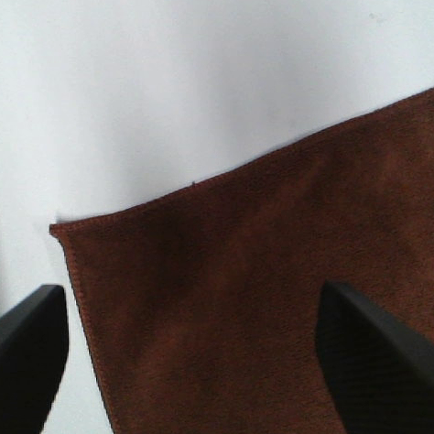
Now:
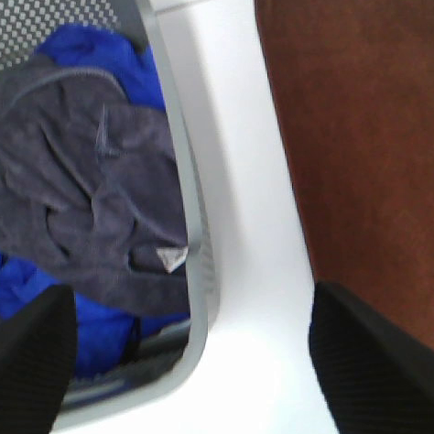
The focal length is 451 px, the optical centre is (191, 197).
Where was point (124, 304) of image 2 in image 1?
out of view
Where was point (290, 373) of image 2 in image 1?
out of view
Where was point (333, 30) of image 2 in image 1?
out of view
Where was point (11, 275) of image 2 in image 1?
out of view
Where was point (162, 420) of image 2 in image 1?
out of view
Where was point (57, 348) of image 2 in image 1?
on the gripper
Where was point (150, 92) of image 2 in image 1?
out of view
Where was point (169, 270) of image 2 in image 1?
out of view
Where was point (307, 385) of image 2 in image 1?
out of view
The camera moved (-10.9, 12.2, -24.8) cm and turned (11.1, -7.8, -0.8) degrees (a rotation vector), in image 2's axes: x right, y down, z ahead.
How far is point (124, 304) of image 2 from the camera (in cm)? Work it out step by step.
In image 1: out of view, so can't triangulate
Depth by eye ≈ 36.3 cm
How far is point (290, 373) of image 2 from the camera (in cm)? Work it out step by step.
In image 1: out of view, so can't triangulate
Depth by eye ≈ 42.3 cm
